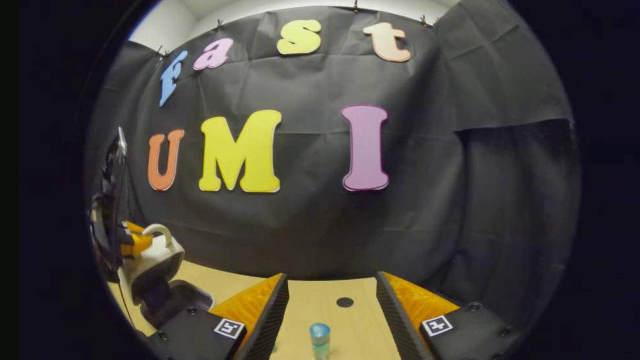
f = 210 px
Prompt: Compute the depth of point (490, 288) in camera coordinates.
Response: Estimated at 51.4 cm.

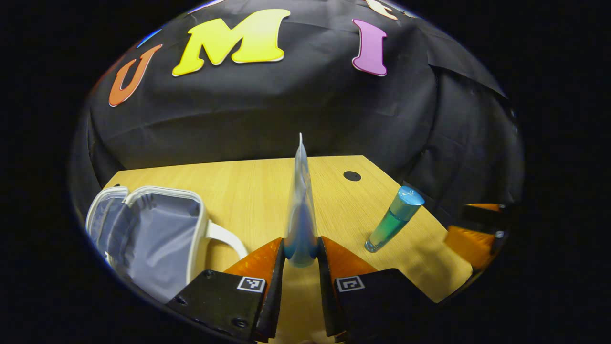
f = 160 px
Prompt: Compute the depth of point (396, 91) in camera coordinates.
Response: Estimated at 42.4 cm.

